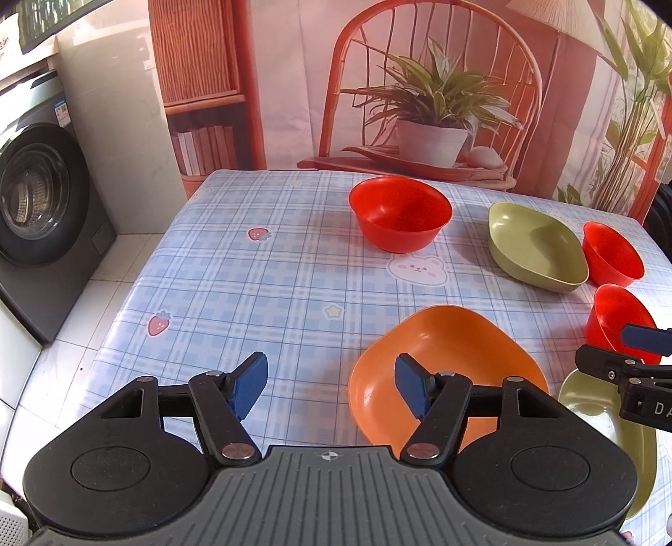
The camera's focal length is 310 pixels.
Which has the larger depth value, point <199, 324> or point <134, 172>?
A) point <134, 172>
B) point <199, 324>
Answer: A
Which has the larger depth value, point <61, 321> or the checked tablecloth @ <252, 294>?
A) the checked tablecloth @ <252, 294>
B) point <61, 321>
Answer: B
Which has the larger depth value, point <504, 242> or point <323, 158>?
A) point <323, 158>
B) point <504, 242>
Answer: A
